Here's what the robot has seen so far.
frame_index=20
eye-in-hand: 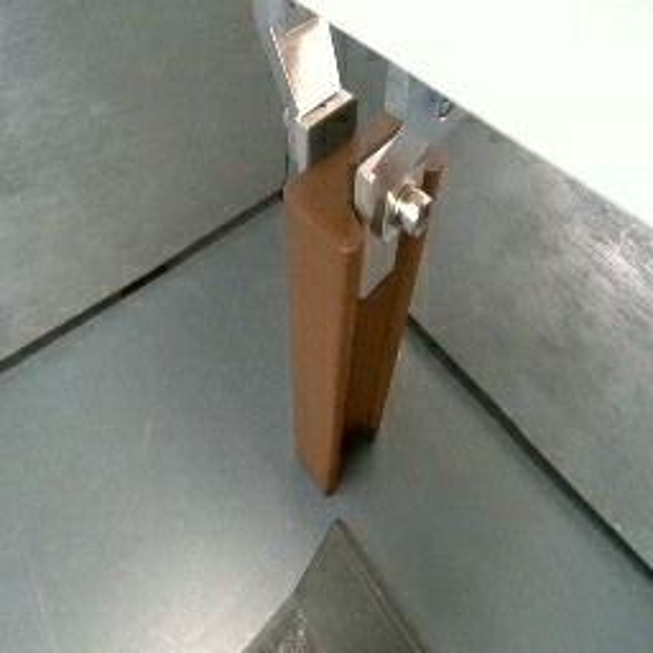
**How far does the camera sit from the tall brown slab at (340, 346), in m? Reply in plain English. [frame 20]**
About 0.146 meters from the camera.

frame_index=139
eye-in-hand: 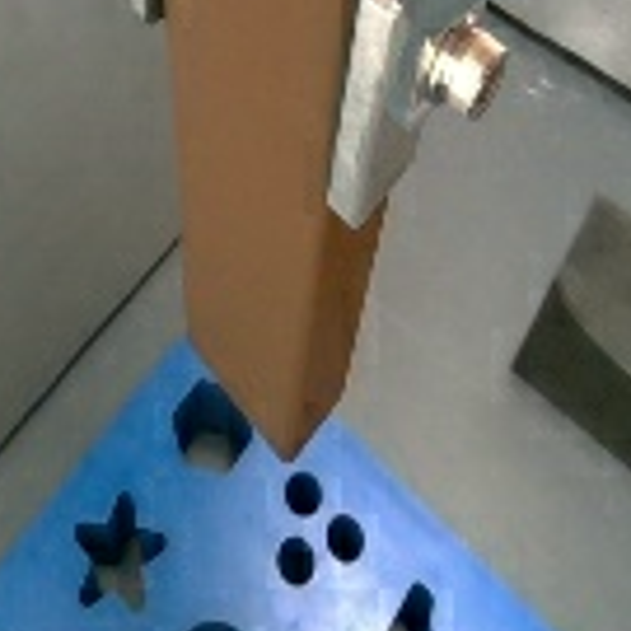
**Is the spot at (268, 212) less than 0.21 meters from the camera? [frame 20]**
no

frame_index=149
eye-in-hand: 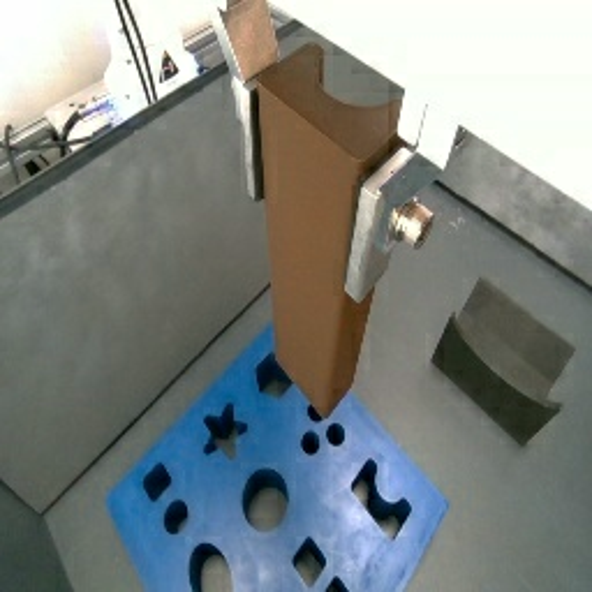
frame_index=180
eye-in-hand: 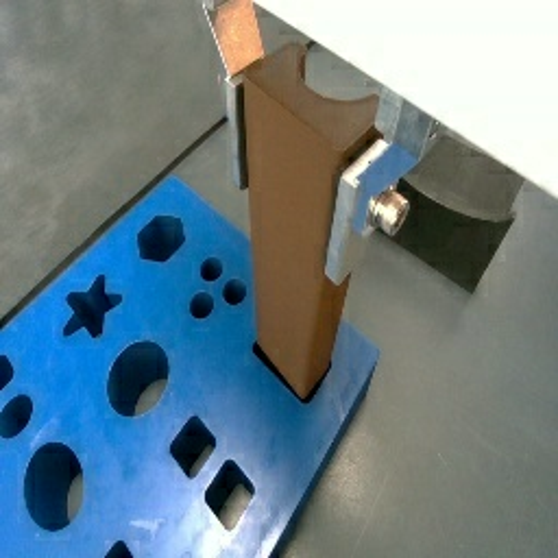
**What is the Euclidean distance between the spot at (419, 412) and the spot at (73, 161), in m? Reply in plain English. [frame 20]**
roughly 0.271 meters

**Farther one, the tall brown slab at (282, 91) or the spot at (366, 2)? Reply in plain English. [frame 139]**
That would be the tall brown slab at (282, 91).

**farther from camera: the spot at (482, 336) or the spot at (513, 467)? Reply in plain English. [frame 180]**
The more distant is the spot at (482, 336).

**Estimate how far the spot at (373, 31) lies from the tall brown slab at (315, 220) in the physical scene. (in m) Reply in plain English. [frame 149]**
Roughly 0.064 meters in a straight line.

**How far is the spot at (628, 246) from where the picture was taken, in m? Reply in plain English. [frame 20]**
About 0.221 meters from the camera.

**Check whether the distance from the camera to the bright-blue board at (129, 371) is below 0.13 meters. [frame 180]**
no

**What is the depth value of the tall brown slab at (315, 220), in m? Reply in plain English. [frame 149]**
Approximately 0.142 meters.

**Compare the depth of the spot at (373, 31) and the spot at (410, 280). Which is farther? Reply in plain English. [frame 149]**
I'd go with the spot at (410, 280).

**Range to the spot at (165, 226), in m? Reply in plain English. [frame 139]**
That's 0.485 meters.

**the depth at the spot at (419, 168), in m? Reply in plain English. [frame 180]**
The camera is 0.379 meters from the spot at (419, 168).

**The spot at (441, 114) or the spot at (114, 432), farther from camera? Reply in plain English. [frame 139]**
Farther: the spot at (441, 114)

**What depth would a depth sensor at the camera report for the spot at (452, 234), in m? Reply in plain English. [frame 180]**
Roughly 0.297 meters.

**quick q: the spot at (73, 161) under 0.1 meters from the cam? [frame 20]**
no

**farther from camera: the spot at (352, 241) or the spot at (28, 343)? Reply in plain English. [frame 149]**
The spot at (28, 343), I'd say.

